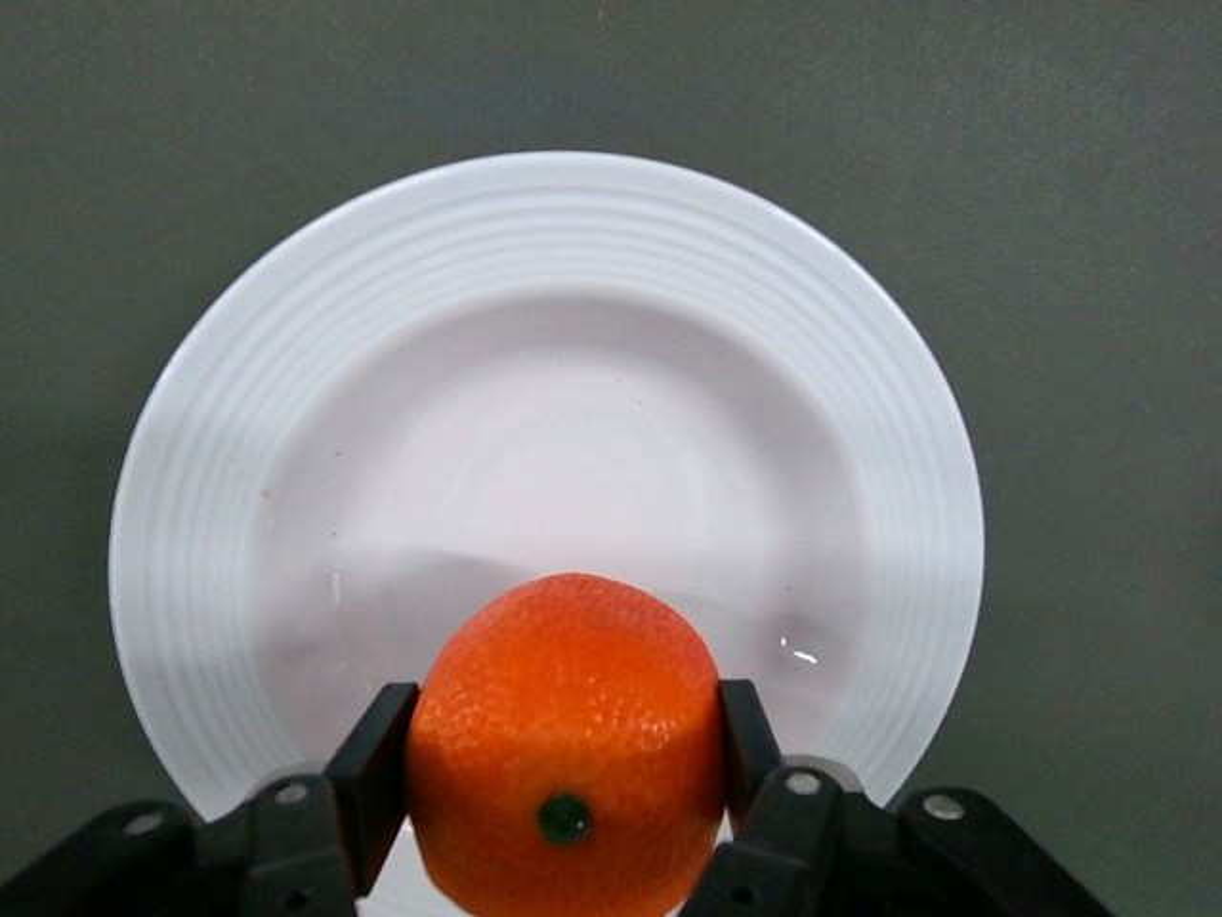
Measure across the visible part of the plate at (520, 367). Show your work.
True span ≈ 21.1 cm
Edges: (118, 490), (975, 471)
Apparent span = √((975 - 118)² + (490 - 471)²) = 857 px
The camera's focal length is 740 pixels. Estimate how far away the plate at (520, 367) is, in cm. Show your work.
Distance from the camera = focal length · true span / apparent span = 740 · 21.1 / 857 = 18.2 cm
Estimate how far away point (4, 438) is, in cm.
19.5
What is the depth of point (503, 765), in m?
0.125
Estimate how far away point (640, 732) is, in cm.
12.9
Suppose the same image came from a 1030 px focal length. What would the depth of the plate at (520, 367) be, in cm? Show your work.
Distance from the camera = focal length · true span / apparent span = 1030 · 21.1 / 857 = 25.4 cm
